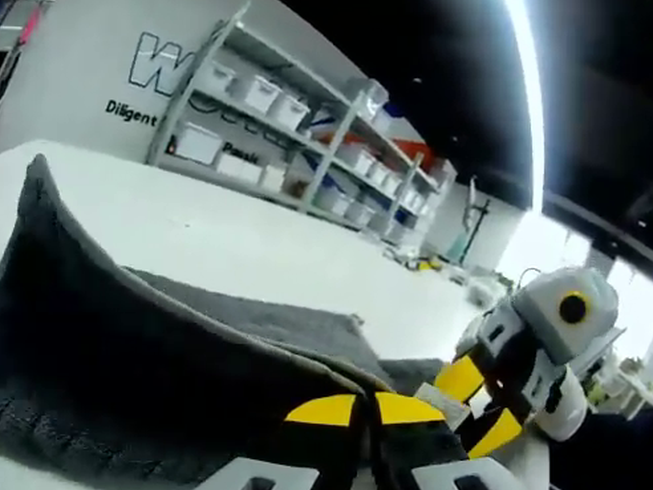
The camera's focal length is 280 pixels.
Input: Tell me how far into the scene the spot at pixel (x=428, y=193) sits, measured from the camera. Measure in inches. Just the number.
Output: 191.4
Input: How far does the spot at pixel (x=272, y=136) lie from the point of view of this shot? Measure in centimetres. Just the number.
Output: 285.3
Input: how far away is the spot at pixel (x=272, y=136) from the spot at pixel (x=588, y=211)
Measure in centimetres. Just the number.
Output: 541.3
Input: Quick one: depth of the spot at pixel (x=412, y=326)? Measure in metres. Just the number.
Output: 0.459
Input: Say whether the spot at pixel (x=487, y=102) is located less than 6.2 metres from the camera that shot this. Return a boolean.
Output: true
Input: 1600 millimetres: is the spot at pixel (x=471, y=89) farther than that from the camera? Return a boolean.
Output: true
